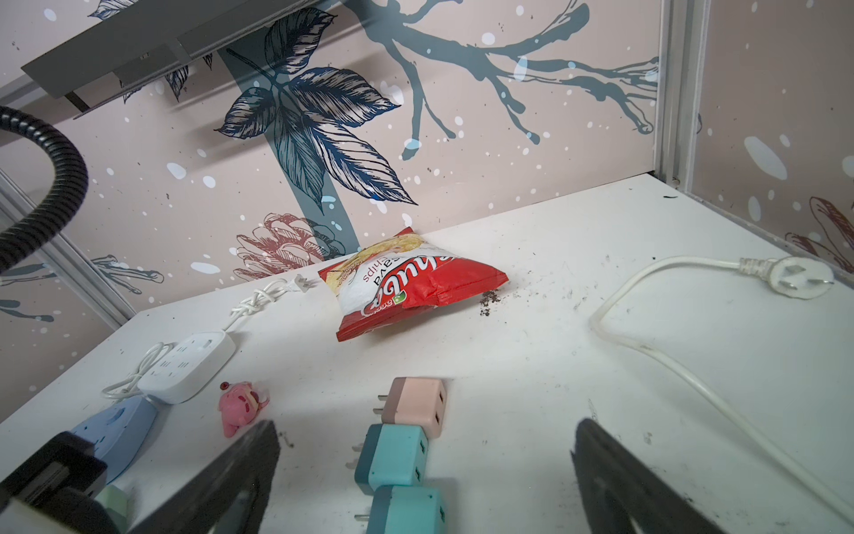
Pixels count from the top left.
Q: To bring the blue socket block located at [392, 459] into the middle of the view after focusing on the pink pig, should I tell the operator to pan right or left?
Options: right | left
A: right
Q: For the pink pig to be deleted by the crop, which half of the frame should be trimmed off, right or left?
Options: left | right
A: left
